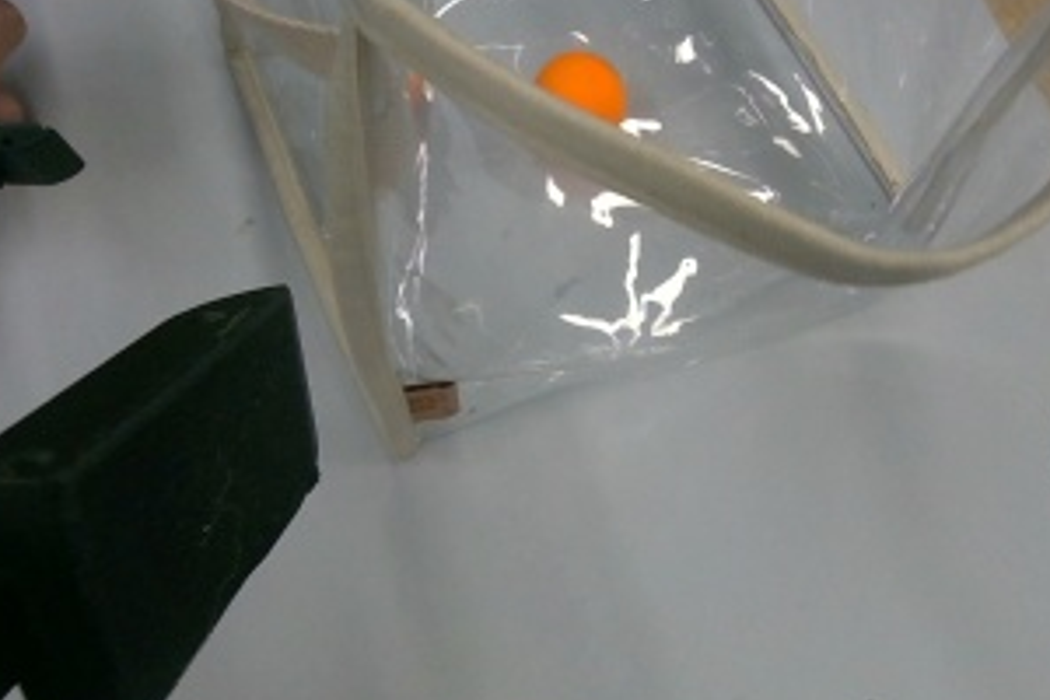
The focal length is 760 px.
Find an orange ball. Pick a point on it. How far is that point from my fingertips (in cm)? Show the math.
Where the fingertips would meet: pixel (692, 383), depth ≈ 11.2 cm
Orange ball: pixel (579, 75), depth ≈ 31.7 cm
Ahead = object depth − fingertip depth = 31.7 − 11.2 = 20.5 cm
Right of the fingertips ≈ -3.0 cm
Down from the fingertips ≈ -11.4 cm
Total distance = √(ahead² + right² + down²) = √(20.5² + (-3.0)² + (-11.4)²) = 23.6 cm
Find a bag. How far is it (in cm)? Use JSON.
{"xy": [575, 215], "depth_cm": 32.9}
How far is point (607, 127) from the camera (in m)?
0.110
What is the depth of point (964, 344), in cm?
32.1
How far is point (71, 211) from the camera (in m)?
0.319
